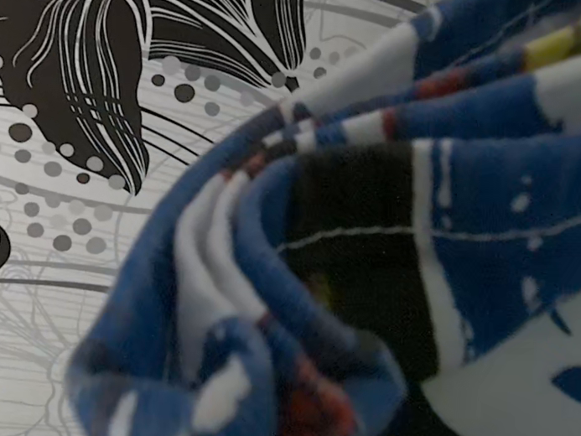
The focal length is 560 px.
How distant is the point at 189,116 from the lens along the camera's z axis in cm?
45.7

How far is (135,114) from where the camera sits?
0.437 m

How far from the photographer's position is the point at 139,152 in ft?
1.482

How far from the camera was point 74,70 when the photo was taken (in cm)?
40.2

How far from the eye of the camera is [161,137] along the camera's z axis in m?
0.455

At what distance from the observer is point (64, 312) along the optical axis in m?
0.485

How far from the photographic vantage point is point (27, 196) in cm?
42.8

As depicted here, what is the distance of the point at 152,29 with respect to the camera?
0.415 meters

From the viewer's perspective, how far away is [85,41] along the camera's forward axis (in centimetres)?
39.7
